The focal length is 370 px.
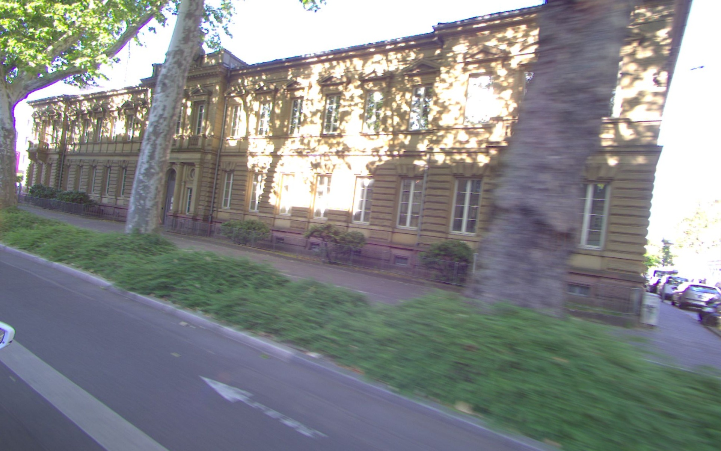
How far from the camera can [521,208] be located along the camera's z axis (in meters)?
4.30

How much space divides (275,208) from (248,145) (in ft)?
14.8

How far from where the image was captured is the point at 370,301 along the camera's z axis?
842 centimetres

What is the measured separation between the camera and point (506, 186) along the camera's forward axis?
14.7ft

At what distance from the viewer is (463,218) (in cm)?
1540

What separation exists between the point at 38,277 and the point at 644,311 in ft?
47.3

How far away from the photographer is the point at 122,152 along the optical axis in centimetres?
2999

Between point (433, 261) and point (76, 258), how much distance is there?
10.1m

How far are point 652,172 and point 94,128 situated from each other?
1559 inches

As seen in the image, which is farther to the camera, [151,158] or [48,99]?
[48,99]

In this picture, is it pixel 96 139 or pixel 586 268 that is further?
pixel 96 139

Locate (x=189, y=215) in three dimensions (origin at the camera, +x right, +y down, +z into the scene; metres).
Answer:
(-10.88, -1.22, 23.38)

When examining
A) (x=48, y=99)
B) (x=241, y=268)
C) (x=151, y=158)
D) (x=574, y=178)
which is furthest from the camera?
(x=48, y=99)

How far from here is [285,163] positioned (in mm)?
20612

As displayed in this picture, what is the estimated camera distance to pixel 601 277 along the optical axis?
12.5m

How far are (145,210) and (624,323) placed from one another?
12765mm

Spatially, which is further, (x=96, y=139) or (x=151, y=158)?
(x=96, y=139)

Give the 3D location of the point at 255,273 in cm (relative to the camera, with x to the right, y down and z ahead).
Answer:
(-201, 69, 700)

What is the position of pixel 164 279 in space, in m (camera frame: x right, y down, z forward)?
(-3.40, 0.72, 6.38)

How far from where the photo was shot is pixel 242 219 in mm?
22340

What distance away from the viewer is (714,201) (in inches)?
1879

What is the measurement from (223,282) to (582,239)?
17.5 ft

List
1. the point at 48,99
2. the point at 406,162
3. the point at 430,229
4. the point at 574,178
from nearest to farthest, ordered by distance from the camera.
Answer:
1. the point at 574,178
2. the point at 430,229
3. the point at 406,162
4. the point at 48,99
